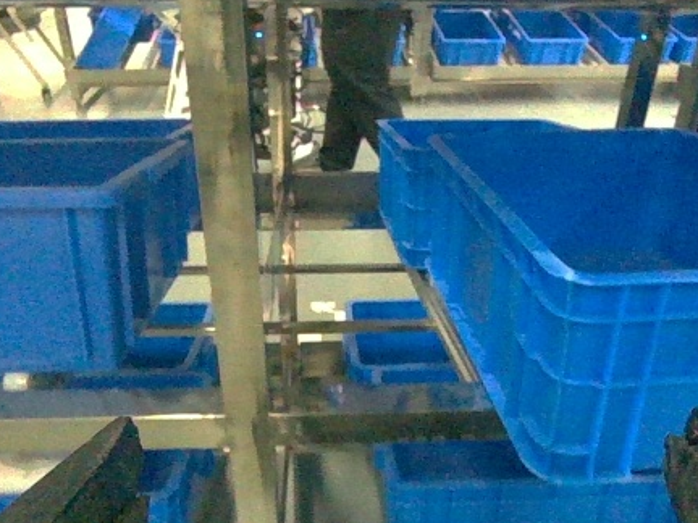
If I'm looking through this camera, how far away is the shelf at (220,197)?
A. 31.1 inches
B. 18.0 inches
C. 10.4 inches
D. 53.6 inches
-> B. 18.0 inches
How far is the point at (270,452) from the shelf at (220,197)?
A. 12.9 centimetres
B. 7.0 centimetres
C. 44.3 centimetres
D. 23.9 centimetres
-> D. 23.9 centimetres
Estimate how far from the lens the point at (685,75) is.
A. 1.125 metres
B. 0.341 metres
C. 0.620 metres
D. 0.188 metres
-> A. 1.125 metres
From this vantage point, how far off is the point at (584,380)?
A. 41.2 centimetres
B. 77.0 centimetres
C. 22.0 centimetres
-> A. 41.2 centimetres
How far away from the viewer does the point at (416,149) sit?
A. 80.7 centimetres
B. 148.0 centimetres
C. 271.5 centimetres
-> A. 80.7 centimetres
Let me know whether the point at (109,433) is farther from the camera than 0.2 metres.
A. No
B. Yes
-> A. No
